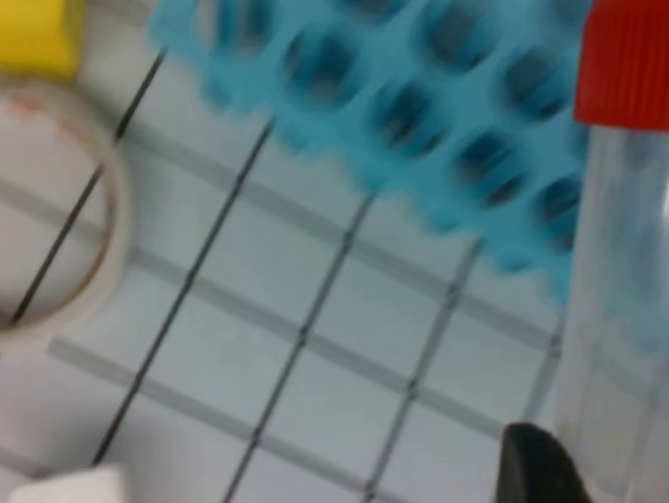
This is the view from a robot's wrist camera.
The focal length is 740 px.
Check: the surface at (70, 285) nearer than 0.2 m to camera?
No
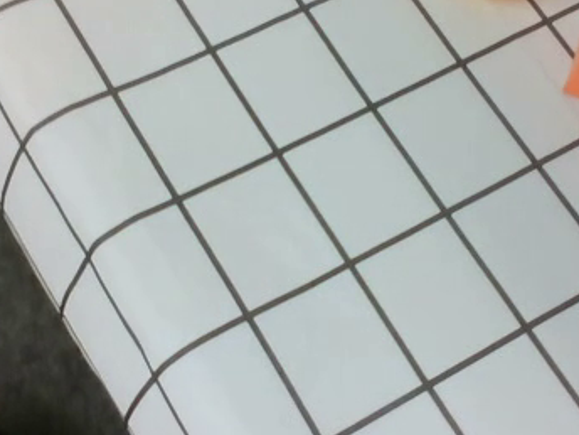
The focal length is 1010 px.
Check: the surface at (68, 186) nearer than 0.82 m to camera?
Yes
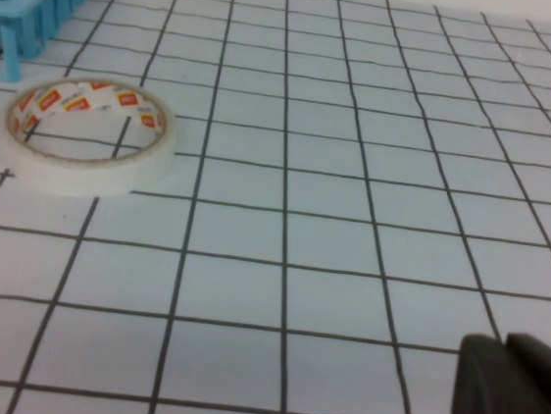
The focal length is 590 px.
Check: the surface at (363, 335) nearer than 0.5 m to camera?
Yes
